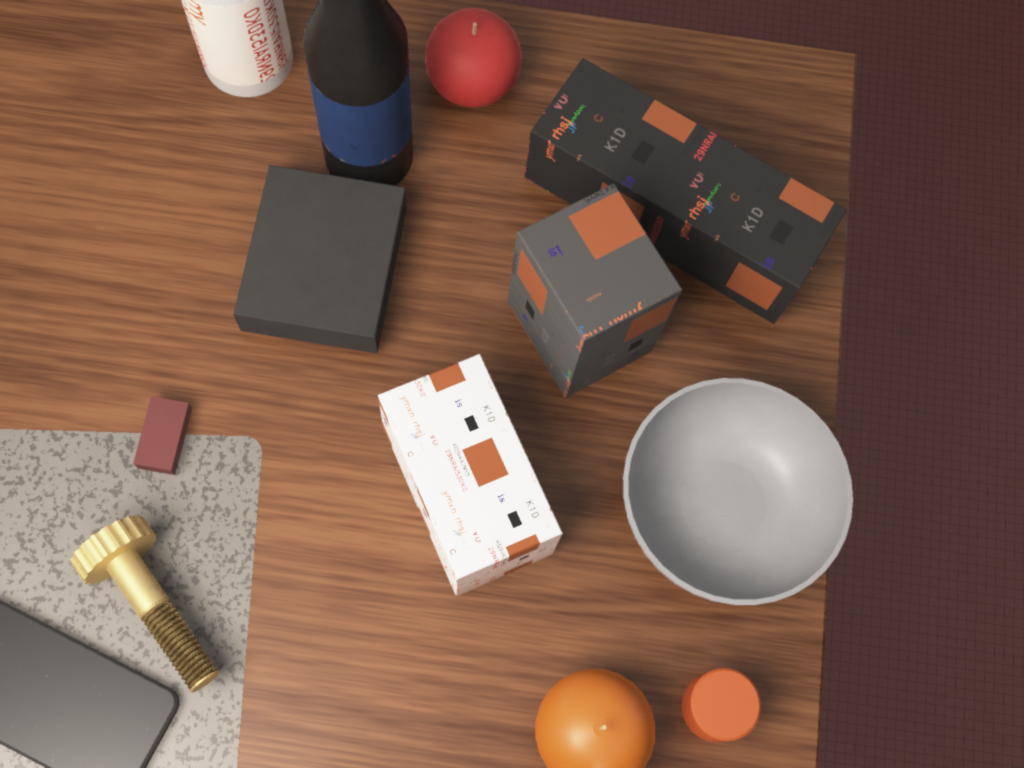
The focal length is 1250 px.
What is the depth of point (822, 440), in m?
0.768
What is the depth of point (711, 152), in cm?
79.2
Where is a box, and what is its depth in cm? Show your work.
Location: (321, 259)
Edge pixels: (304, 340), (336, 176)
Size in the image = √((336 − 304)² + (340 − 176)²) = 167 px
Physical size ≈ 10.9 cm
Depth = focal length × physical size ÷ size in the image = 1250 × 10.9 ÷ 167 = 81.6 cm
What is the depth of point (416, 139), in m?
0.856
